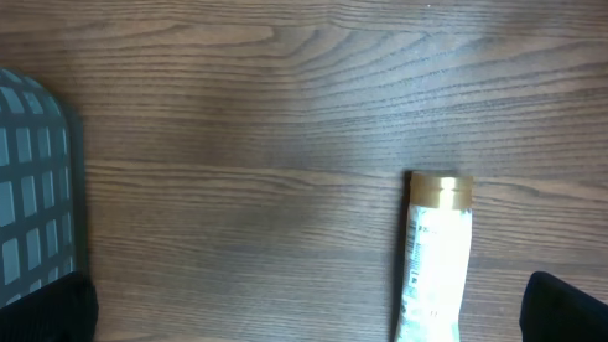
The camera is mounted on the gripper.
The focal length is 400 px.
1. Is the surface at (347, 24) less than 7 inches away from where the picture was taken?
nope
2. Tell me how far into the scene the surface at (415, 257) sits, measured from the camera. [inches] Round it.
13 inches
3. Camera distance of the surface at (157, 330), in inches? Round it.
15 inches
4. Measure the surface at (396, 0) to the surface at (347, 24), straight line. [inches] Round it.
2 inches
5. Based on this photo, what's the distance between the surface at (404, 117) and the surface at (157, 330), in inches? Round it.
12 inches
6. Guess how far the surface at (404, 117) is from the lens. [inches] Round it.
14 inches
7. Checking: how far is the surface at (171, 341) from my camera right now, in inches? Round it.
15 inches
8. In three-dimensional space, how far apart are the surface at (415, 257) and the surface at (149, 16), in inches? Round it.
12 inches
